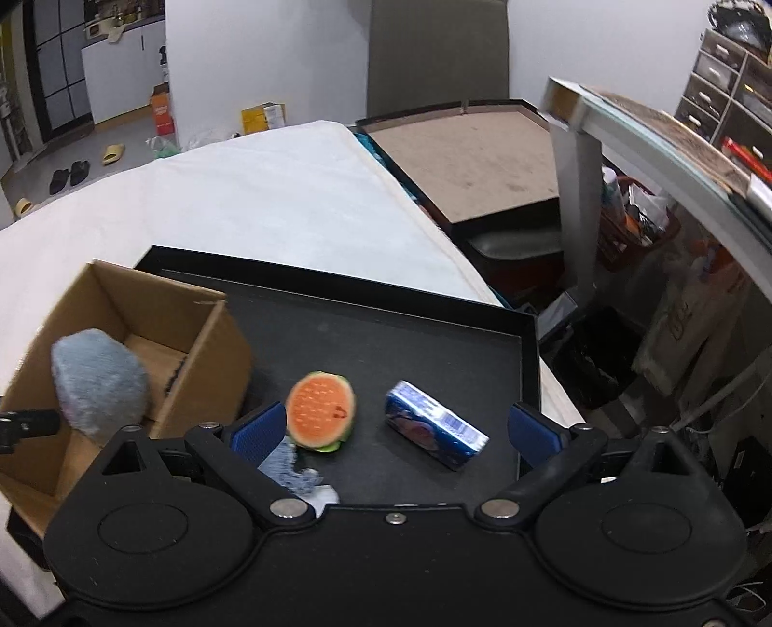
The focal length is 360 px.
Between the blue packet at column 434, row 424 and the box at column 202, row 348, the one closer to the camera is the box.
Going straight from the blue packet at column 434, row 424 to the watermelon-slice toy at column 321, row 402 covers 8.3 centimetres.
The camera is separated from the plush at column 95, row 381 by 17.4 centimetres.
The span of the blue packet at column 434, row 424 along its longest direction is 7.3 centimetres.
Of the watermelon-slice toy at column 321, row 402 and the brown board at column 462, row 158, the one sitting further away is the brown board.
